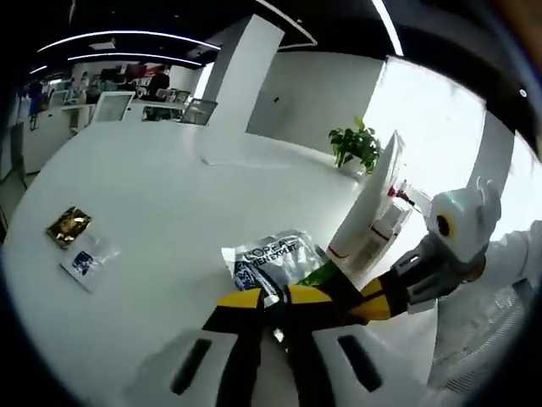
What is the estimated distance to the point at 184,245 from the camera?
175 mm

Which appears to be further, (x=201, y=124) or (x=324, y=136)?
(x=324, y=136)

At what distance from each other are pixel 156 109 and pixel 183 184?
2536 mm

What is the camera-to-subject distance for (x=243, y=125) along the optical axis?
2798 mm

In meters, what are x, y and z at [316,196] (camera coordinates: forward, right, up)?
(0.455, 0.109, 0.019)

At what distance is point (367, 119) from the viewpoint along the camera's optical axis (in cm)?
215.9

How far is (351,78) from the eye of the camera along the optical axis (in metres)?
2.129

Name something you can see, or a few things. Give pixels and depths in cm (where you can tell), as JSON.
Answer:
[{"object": "broad white table", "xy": [161, 194], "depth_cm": 23.4}, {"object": "potted plant", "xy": [356, 146], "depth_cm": 91.9}, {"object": "blue label", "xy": [86, 260]}, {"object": "tube", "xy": [373, 198], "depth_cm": 16.4}]

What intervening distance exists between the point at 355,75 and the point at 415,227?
2.662 m

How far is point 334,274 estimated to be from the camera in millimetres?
185

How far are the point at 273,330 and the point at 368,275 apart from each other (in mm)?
182

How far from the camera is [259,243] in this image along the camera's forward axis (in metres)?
0.189

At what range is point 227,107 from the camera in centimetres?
243.1

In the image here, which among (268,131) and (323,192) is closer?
(323,192)

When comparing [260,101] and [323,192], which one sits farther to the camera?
[260,101]

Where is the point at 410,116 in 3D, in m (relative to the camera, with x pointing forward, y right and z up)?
(1.693, 1.864, 1.190)

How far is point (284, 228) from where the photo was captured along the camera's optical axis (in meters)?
0.276

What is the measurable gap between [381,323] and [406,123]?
8.629 ft
